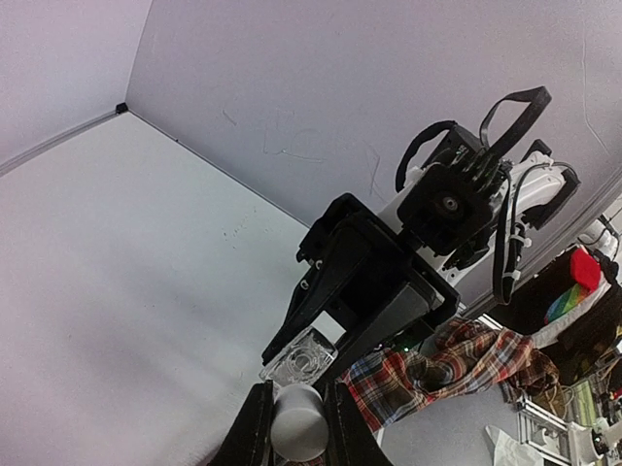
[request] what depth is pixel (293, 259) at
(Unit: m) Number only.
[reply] 0.648
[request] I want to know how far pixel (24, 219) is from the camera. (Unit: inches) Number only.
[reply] 16.1
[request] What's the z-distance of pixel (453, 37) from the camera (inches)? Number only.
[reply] 18.7
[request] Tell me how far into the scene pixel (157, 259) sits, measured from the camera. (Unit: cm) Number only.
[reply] 50.0
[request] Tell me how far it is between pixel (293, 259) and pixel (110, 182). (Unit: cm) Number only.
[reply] 38.9
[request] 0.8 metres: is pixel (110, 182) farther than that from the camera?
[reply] No
